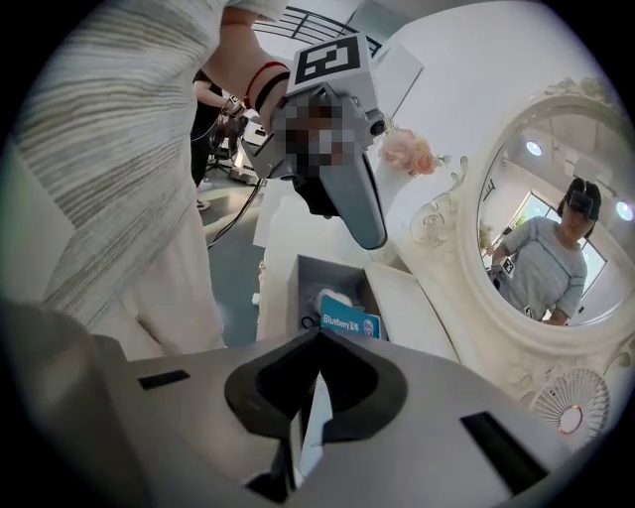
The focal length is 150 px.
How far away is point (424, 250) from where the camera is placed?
405 mm

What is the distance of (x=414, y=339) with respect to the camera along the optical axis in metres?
0.172

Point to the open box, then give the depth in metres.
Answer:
(309, 278), 0.241 metres

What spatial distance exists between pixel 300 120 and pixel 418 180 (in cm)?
56.5

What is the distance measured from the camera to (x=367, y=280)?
0.239 meters

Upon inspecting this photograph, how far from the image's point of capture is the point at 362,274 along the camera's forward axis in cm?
25.3

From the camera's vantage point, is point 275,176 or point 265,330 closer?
point 275,176

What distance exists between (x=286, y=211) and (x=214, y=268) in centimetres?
93.1

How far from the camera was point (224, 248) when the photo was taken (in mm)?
1164

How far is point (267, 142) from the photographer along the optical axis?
128mm

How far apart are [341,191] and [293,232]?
0.272m

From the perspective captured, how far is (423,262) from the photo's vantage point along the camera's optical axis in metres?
0.379

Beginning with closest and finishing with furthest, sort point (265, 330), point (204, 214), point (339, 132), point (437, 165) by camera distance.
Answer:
point (339, 132) → point (265, 330) → point (437, 165) → point (204, 214)

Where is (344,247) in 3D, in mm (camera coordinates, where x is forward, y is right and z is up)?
(376, 64, 17)

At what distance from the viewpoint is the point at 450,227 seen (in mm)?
334

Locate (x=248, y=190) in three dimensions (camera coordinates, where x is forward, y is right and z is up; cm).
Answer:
(197.0, -103.8, 92.2)

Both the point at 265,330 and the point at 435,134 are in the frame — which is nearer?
the point at 265,330

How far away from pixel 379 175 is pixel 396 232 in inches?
9.39
